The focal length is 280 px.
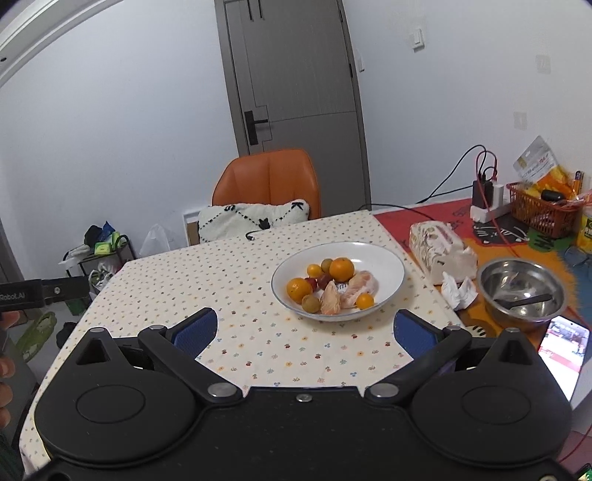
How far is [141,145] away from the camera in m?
1.59

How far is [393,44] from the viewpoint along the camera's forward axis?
1.06 metres

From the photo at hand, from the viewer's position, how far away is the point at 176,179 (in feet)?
5.69

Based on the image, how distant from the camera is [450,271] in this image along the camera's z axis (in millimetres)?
385

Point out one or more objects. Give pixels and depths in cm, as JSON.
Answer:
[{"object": "plate", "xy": [392, 259], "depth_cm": 42.8}]

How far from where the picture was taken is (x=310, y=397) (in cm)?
5.5

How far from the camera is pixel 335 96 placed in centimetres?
168.4

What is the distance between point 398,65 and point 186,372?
1.48m

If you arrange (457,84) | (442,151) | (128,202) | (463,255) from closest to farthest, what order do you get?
(463,255) < (457,84) < (442,151) < (128,202)

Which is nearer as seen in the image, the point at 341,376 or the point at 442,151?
the point at 341,376

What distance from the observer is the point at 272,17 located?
138.1cm

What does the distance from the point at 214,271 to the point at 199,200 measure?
1.43 metres

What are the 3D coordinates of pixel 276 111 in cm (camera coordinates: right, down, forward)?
(-18.3, -87.2, 167.0)

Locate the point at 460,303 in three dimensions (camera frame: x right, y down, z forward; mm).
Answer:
(217, 82, 335)

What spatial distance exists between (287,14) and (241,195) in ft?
4.53

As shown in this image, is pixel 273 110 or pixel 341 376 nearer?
pixel 341 376

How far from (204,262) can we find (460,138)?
97.0 cm

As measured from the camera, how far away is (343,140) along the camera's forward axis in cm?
181.8
